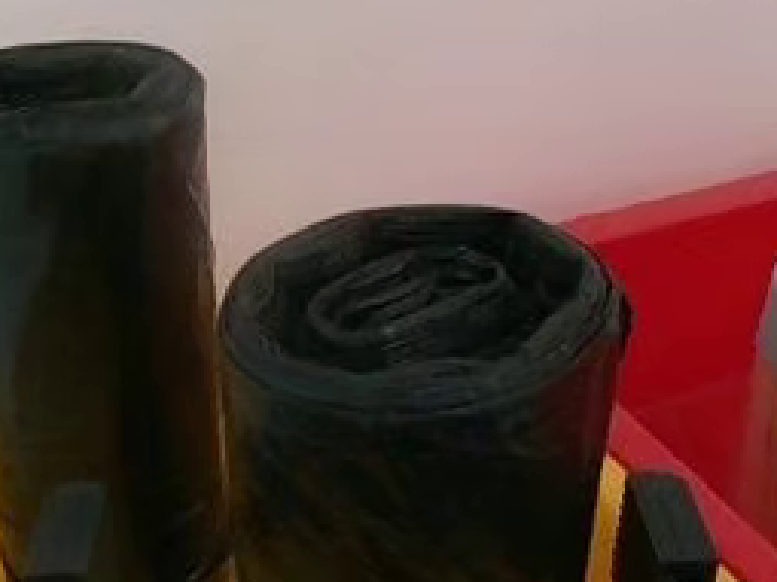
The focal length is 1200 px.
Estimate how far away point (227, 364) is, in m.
0.136
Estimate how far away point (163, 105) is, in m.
0.189
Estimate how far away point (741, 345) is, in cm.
38.5
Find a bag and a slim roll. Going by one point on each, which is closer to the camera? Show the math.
Bag: pixel (422, 434), depth ≈ 12.6 cm
Slim roll: pixel (53, 315), depth ≈ 19.3 cm
Depths: 12.6 < 19.3
Answer: bag
